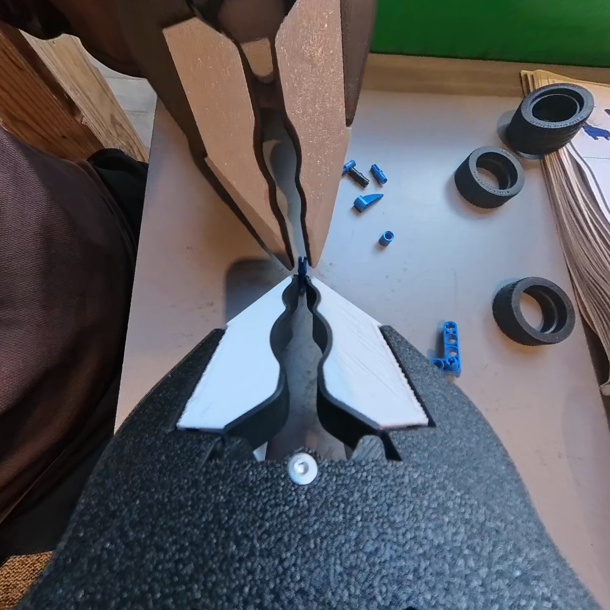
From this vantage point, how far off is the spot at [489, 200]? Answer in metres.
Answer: Approx. 0.179 metres.
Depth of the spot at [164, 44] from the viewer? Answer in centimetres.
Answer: Approx. 9.3 centimetres.
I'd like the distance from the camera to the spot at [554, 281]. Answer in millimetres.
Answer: Approx. 178 millimetres.
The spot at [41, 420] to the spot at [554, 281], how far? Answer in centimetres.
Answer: Approx. 34.9 centimetres.
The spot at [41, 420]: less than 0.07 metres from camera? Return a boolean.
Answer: False
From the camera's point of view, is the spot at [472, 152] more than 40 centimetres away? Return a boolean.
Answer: False
